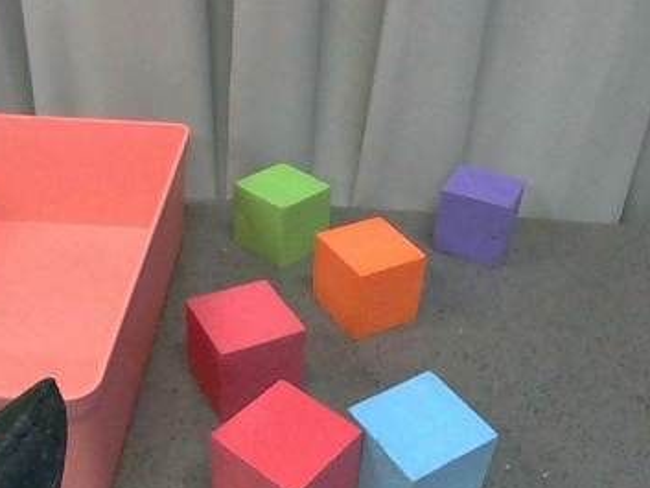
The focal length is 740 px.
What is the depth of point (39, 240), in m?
0.651
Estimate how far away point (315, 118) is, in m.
0.706
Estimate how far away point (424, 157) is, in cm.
70.7
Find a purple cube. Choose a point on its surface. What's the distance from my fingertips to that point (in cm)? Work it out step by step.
Where the fingertips would meet: pixel (373, 407), depth ≈ 10.2 cm
Purple cube: pixel (481, 199), depth ≈ 63.0 cm
Ahead = object depth − fingertip depth = 63.0 − 10.2 = 52.8 cm
Right of the fingertips ≈ 14.6 cm
Down from the fingertips ≈ -8.2 cm
Distance = √(ahead² + right² + down²) = √(52.8² + 14.6² + (-8.2)²) = 55.4 cm
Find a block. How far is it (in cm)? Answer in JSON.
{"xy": [286, 457], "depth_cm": 38.3}
